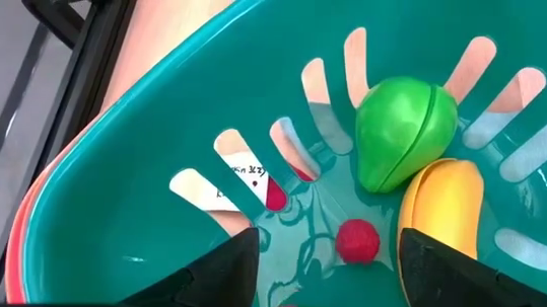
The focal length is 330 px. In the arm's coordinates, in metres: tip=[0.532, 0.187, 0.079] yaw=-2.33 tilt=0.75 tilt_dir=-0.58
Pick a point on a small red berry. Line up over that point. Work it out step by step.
Small red berry: pixel (356, 241)
Where the gripper would land: (343, 272)
Offset right in the picture ~ 0.008 m
Offset up in the picture ~ 0.015 m
Picture right, in the arm's axes = (cos(yaw), sin(yaw)) = (cos(-2.33), sin(-2.33)) = (-0.688, -0.725)
Picture up, in the arm's axes = (-sin(yaw), cos(yaw)) = (0.725, -0.688)
Move = offset right * picture right + offset up * picture up = 0.008 * (-0.688, -0.725) + 0.015 * (0.725, -0.688) = (0.005, -0.016) m
Target = tip + move = (0.532, 0.187) + (0.005, -0.016) = (0.537, 0.171) m
Distance to move = sqrt(0.005**2 + (-0.016)**2) = 0.017 m
Lined up before the move (within 0.02 m)? 0.017 < 0.02, so yes
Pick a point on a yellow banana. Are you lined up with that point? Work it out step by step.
Yellow banana: pixel (443, 219)
Where the gripper would land: (343, 272)
Offset right in the picture ~ 0.049 m
Offset up in the picture ~ 0.019 m
Picture right, in the arm's axes = (cos(yaw), sin(yaw)) = (cos(-2.33), sin(-2.33)) = (-0.688, -0.725)
Picture up, in the arm's axes = (-sin(yaw), cos(yaw)) = (0.725, -0.688)
Move = offset right * picture right + offset up * picture up = 0.049 * (-0.688, -0.725) + 0.019 * (0.725, -0.688) = (-0.020, -0.049) m
Target = tip + move = (0.532, 0.187) + (-0.020, -0.049) = (0.512, 0.138) m
Distance to move = sqrt((-0.020)**2 + (-0.049)**2) = 0.053 m
Lined up (within 0.02 m)? 0.053 >= 0.02, so no
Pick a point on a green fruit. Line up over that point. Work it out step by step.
Green fruit: pixel (404, 121)
Where the gripper would land: (343, 272)
Offset right in the picture ~ 0.034 m
Offset up in the picture ~ 0.064 m
Picture right, in the arm's axes = (cos(yaw), sin(yaw)) = (cos(-2.33), sin(-2.33)) = (-0.688, -0.725)
Picture up, in the arm's axes = (-sin(yaw), cos(yaw)) = (0.725, -0.688)
Move = offset right * picture right + offset up * picture up = 0.034 * (-0.688, -0.725) + 0.064 * (0.725, -0.688) = (0.023, -0.069) m
Target = tip + move = (0.532, 0.187) + (0.023, -0.069) = (0.555, 0.118) m
Distance to move = sqrt(0.023**2 + (-0.069)**2) = 0.073 m
Lined up before the move (within 0.02 m)? 0.073 >= 0.02, so no
